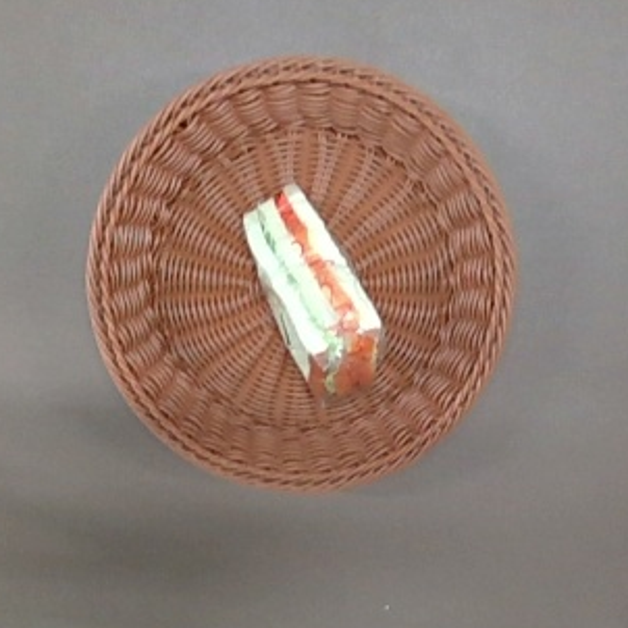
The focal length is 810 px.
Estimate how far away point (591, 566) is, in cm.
66.0
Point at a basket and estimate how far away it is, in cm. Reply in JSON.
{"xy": [391, 173], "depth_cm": 57.3}
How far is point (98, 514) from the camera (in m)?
0.651
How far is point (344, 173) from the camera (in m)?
0.574
